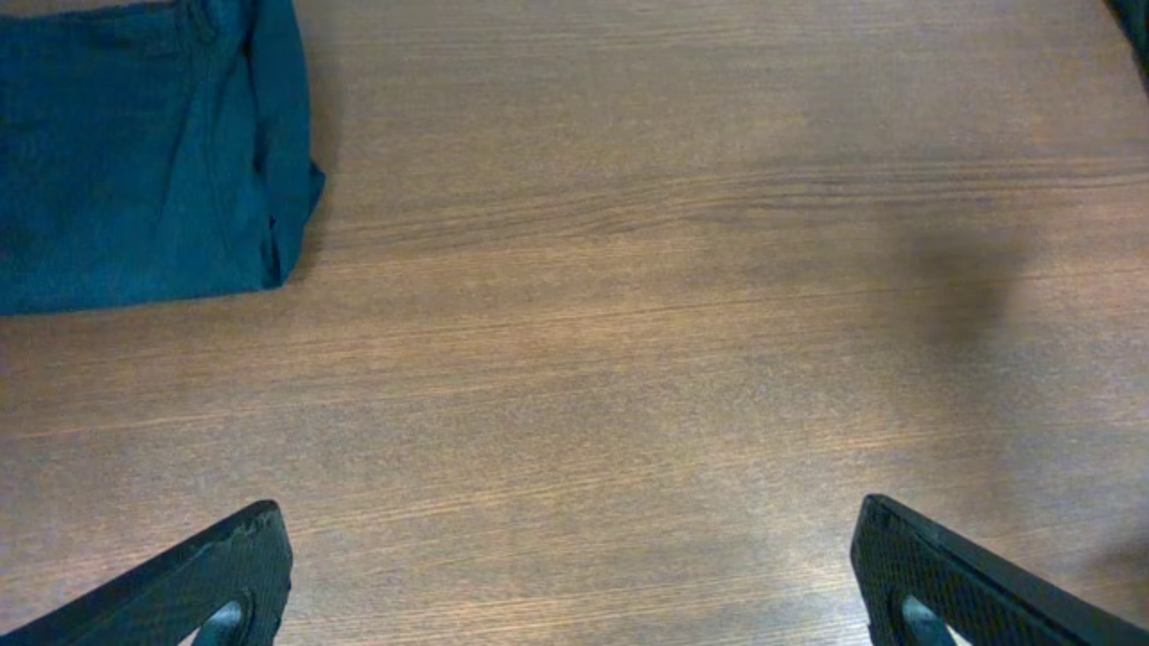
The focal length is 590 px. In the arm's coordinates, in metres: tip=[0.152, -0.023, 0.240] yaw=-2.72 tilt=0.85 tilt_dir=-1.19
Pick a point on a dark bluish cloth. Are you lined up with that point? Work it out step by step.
Dark bluish cloth: at (162, 178)
Spot straight below the gripper: (548, 555)
Error right in the picture ~ -0.248 m
Error up in the picture ~ 0.213 m
Picture right, in the arm's axes = (cos(yaw), sin(yaw)) = (cos(-2.72), sin(-2.72)) = (-0.912, -0.409)
Picture up, in the arm's axes = (-sin(yaw), cos(yaw)) = (0.409, -0.912)
Move = error right * picture right + error up * picture up = -0.248 * (-0.912, -0.409) + 0.213 * (0.409, -0.912) = (0.313, -0.093) m
New position = tip + move = (0.152, -0.023) + (0.313, -0.093) = (0.465, -0.116) m
Length of the move = sqrt(0.313**2 + (-0.093)**2) = 0.327 m
Lined up (within 0.02 m)? 0.327 >= 0.02, so no
